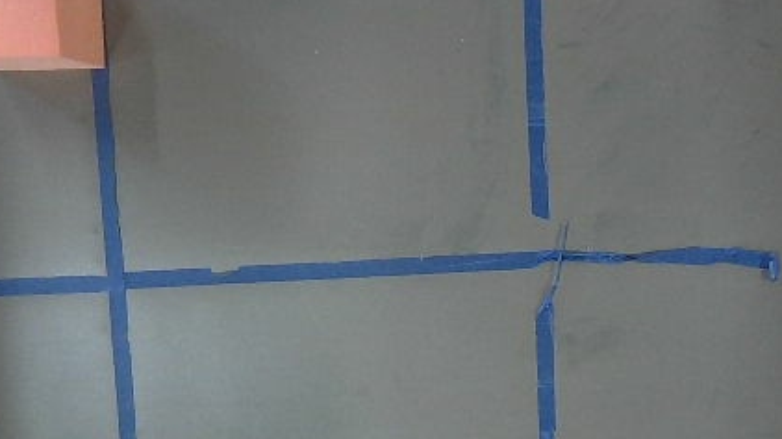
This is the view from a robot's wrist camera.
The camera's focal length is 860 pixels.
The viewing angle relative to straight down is 4 deg.
